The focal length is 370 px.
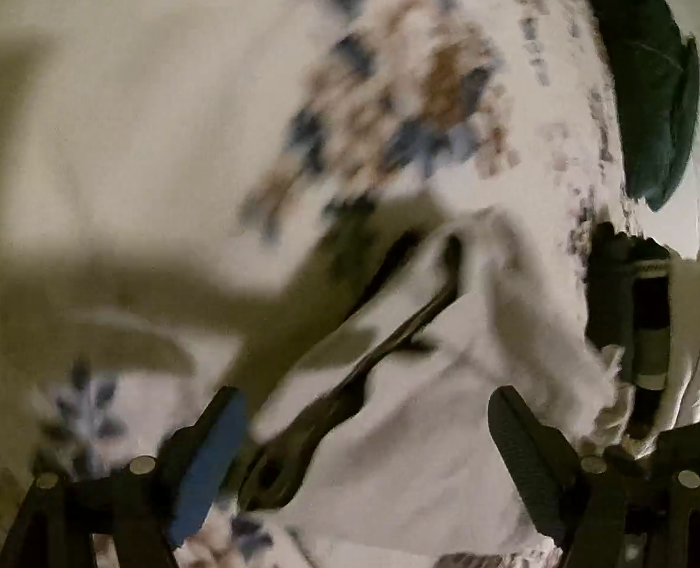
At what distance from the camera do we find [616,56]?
65.8 cm

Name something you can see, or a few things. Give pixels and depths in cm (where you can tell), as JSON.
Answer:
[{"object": "dark green cushion", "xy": [645, 80], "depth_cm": 64.3}, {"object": "small cream garment", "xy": [423, 422]}, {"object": "floral bedspread", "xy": [123, 62]}]

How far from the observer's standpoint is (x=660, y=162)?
28.55 inches

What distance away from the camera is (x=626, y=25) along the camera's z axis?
23.42 inches

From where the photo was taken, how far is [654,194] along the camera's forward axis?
81.0 cm

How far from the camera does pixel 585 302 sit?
1.405 ft

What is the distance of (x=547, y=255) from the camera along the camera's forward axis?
12.50 inches

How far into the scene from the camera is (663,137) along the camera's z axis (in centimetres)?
68.9
